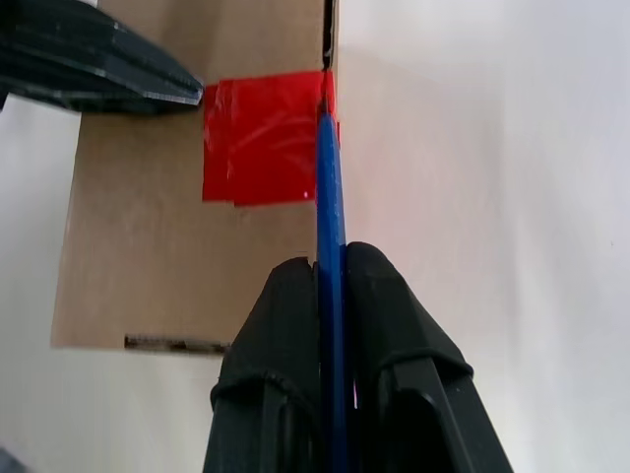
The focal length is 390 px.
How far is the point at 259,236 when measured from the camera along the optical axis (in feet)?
0.385

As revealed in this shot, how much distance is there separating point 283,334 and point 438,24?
0.185 m

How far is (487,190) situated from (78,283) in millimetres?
165

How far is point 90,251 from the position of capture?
12.4 centimetres

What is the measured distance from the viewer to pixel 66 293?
123 mm

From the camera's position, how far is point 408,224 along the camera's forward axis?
0.567 ft

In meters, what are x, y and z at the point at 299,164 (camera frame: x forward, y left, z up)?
(0.119, 0.002, 0.022)

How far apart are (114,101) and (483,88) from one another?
0.157m

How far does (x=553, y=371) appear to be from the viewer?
6.10 inches

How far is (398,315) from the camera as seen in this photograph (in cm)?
6.4

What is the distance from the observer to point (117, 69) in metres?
0.114

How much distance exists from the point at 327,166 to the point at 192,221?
0.050 metres

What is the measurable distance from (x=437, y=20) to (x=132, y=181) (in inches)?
6.33

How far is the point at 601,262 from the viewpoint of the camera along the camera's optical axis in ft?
0.523

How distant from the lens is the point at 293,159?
4.71 inches

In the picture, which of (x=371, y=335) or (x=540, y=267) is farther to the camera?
(x=540, y=267)

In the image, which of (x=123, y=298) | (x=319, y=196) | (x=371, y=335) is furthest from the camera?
(x=123, y=298)

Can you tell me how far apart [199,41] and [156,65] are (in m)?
0.023

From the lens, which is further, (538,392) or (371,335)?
(538,392)

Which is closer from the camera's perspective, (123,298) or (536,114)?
(123,298)

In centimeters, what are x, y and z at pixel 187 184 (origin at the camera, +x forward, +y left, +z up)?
(12.4, 3.8, 1.6)

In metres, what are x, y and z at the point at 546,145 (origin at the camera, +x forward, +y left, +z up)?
(0.171, -0.108, 0.040)

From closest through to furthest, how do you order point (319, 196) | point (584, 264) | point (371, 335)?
point (371, 335) < point (319, 196) < point (584, 264)
